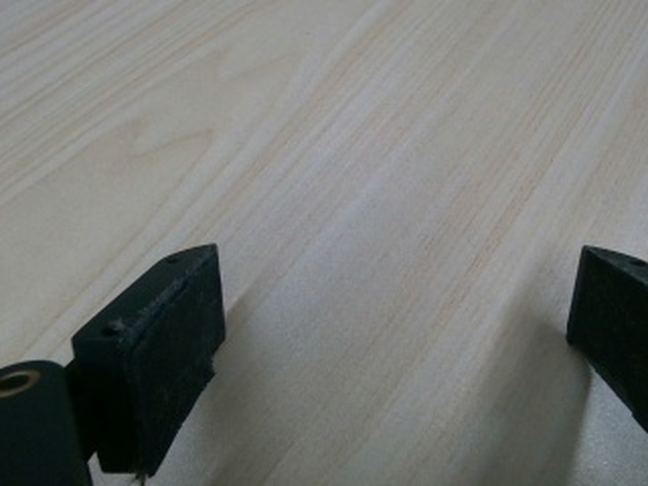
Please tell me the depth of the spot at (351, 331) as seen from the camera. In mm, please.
105 millimetres.
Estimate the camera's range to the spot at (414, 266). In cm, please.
11 centimetres.
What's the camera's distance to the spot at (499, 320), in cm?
10 centimetres.
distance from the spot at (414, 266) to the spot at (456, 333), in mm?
20 millimetres.
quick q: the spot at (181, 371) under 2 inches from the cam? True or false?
False.
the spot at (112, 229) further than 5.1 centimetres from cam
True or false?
True.
